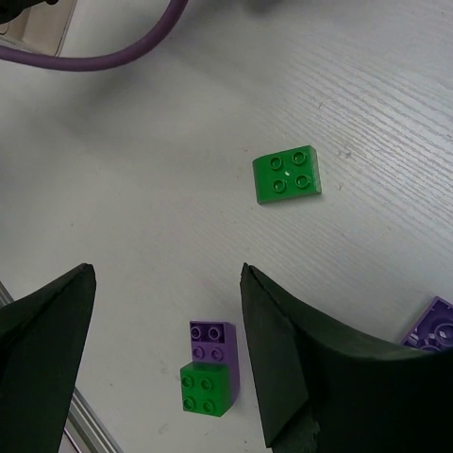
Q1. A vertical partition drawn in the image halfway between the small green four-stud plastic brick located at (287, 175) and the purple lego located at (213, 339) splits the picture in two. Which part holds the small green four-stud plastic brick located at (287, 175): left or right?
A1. right

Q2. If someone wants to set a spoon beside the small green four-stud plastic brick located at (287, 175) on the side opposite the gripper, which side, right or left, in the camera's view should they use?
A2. right

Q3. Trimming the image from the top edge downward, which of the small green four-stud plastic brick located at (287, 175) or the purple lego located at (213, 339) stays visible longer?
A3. the purple lego

